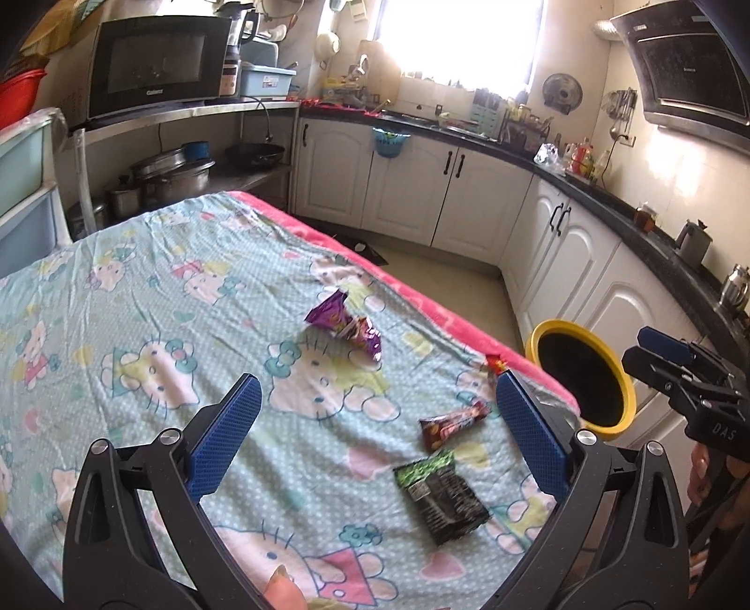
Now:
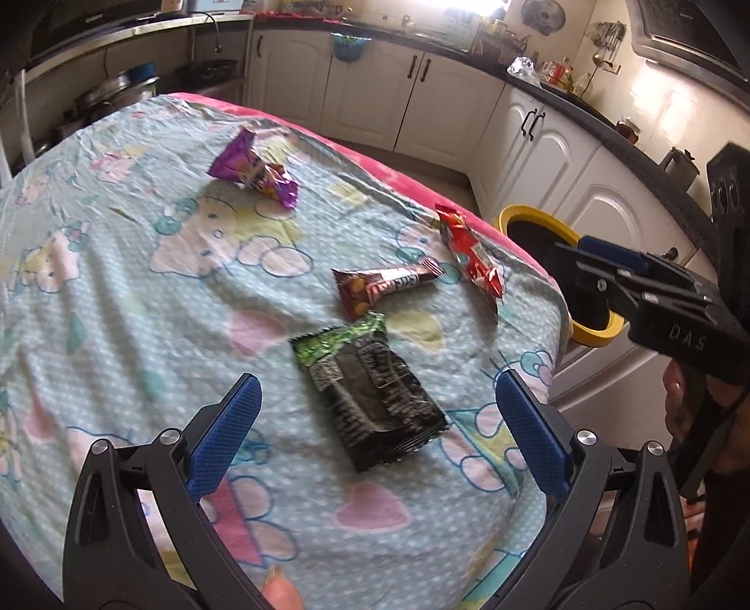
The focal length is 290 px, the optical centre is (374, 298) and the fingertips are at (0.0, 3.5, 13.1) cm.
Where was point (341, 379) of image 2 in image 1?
[429, 494]
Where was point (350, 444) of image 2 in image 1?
[434, 530]
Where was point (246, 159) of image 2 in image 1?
[340, 315]
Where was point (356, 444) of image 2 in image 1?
[438, 530]
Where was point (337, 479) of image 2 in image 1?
[423, 550]
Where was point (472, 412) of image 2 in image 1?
[505, 507]
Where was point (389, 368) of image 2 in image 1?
[457, 485]
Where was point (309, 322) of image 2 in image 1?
[403, 457]
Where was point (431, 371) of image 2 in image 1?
[480, 483]
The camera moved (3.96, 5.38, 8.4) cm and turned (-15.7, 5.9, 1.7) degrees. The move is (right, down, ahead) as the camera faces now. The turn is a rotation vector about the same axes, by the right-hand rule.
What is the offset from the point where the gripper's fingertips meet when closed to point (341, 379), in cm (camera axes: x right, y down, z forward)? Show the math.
In image 1: (429, 494)
Lens distortion: too large to triangulate
Depth by eye ≈ 13.0 cm
Right of the camera = (x - centre x) * depth / focal length = (341 - 374) * 13.0 / 290 = -1.5 cm
Down from the camera = (y - centre y) * depth / focal length = (379 - 298) * 13.0 / 290 = 3.6 cm
Offset = (right, down, depth) - fingertips = (-1.5, 3.6, 13.0) - (0.0, 3.5, 13.1) = (-1.5, 0.1, -0.1) cm
Would the fingertips close on that exact spot? yes
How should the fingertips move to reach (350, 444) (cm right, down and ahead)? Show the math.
In image 1: (434, 530)
Lens distortion: too large to triangulate
Depth by eye ≈ 11.4 cm
Right of the camera ≈ -1.0 cm
Down from the camera ≈ 6.3 cm
Offset = (right, down, depth) - fingertips = (-1.0, 6.3, 11.4) - (0.0, 3.5, 13.1) = (-1.0, 2.8, -1.7) cm
Would the fingertips close on that exact spot? no
